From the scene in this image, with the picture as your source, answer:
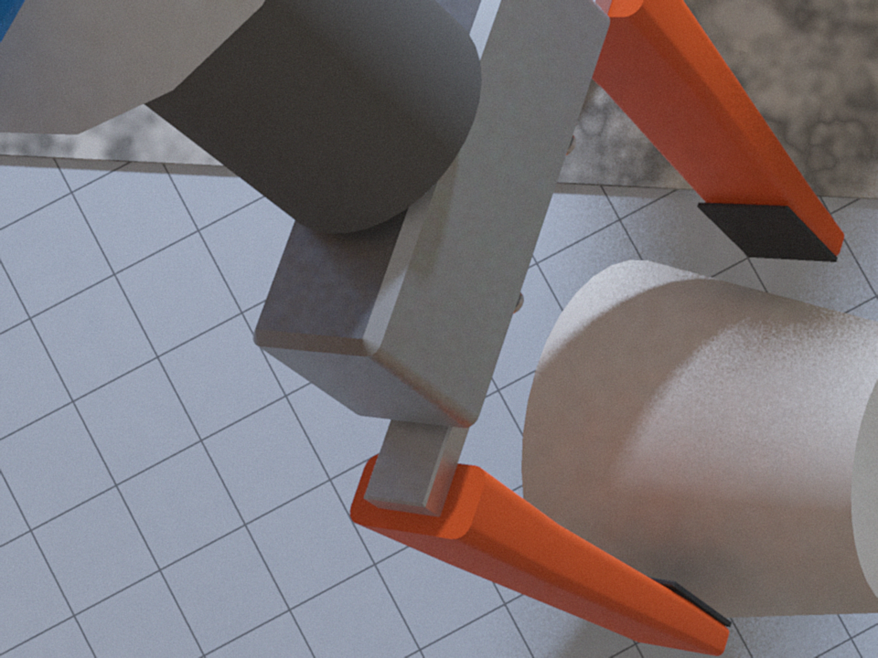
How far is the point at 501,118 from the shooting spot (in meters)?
0.437

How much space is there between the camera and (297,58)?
1.263ft

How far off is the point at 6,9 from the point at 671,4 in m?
0.191

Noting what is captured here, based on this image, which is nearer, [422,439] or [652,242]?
[422,439]

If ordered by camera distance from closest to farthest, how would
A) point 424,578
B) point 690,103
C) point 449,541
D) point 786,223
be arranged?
point 449,541
point 690,103
point 786,223
point 424,578

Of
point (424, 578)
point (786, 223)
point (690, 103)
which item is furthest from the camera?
point (424, 578)

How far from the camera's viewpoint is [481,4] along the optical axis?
43.3 cm

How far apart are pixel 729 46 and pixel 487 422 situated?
122 millimetres

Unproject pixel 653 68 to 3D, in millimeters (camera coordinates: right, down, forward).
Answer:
(44, -54, 490)

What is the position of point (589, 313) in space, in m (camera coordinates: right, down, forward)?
(0.035, -0.003, 0.546)

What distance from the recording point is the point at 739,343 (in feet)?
1.727

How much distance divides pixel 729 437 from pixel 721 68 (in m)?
0.081

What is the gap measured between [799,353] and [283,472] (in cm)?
16.6

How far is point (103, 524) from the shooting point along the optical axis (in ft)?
2.057

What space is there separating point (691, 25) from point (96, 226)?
212mm

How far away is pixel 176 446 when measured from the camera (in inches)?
24.79

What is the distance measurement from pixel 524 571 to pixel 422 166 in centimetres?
9.0

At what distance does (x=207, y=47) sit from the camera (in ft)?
1.159

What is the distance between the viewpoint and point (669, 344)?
1.746 feet

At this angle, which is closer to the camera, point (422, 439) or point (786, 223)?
point (422, 439)

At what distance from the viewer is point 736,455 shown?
1.688 feet

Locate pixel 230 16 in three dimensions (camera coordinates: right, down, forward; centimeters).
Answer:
(-3.1, -4.6, 35.1)

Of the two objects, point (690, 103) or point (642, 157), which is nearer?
point (690, 103)
